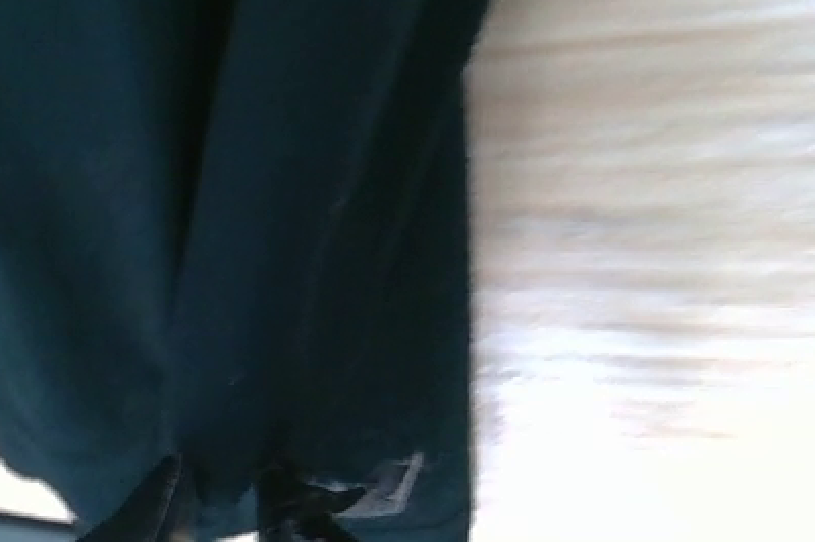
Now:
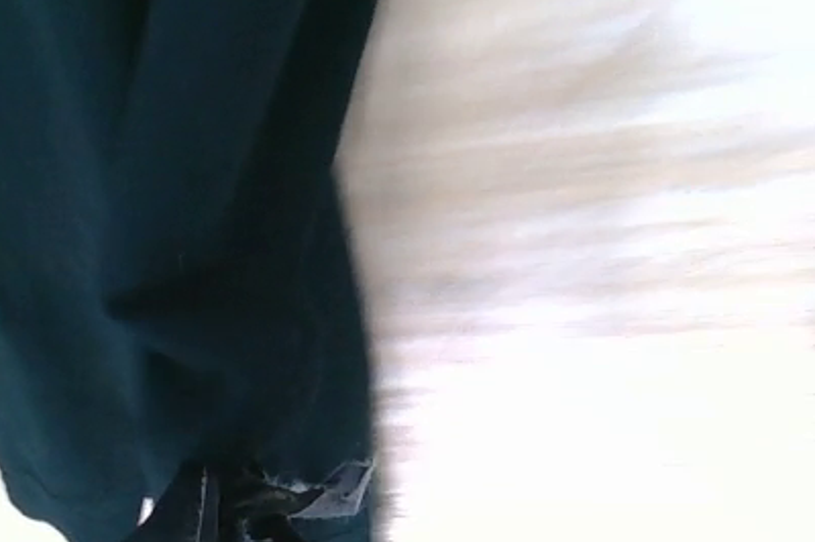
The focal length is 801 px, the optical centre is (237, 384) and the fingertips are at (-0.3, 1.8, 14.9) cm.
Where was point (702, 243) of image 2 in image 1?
out of view
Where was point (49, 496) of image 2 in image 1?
[42, 451]
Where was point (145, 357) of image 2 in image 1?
[178, 294]
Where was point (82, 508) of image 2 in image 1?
[83, 467]
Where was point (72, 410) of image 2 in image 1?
[75, 345]
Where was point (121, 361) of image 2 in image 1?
[145, 295]
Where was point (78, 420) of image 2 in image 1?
[82, 359]
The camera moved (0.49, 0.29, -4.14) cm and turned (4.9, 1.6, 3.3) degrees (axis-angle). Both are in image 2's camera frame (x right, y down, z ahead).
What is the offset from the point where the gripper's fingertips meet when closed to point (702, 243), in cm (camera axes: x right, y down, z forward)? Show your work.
Match in image 1: out of view, so can't triangulate
Depth ~ 13.7 cm
Right of the camera = (x - centre x) * depth / focal length = (702 - 237) * 13.7 / 801 = 8.0 cm
Down from the camera = (y - centre y) * depth / focal length = (243 - 384) * 13.7 / 801 = -2.4 cm
Offset = (right, down, depth) - fingertips = (8.0, -2.4, 13.7) - (-0.3, 1.8, 14.9) = (8.3, -4.2, -1.2) cm
Is that point where the fingertips would close? no
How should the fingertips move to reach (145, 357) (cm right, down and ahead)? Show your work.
Match in image 1: (178, 294)
Lens distortion: small
Corrected for the turn = (178, 294) rotated by (-4.9, -1.6, -3.3) degrees = (153, 367)
Disparity in y = 367 - 357 = 10 px
Pixels from centre = 367 - 384 = -17 px
Depth = (focal length * move down - pixels from centre * move ahead) / disparity = (801 * 0.29 - (-17) * (-4.14)) / 10 = (232.29 - 70.38) / 10 = 161.91 / 10 = 16.2 cm
Right of the camera = (x - centre x) * depth / focal length = (145 - 237) * 16.2 / 801 = -1.9 cm
Down from the camera = (y - centre y) * depth / focal length = (357 - 384) * 16.2 / 801 = -0.5 cm
Offset = (right, down, depth) - fingertips = (-1.9, -0.5, 16.2) - (-0.3, 1.8, 14.9) = (-1.6, -2.3, 1.3) cm
Is that point where the fingertips would close? no
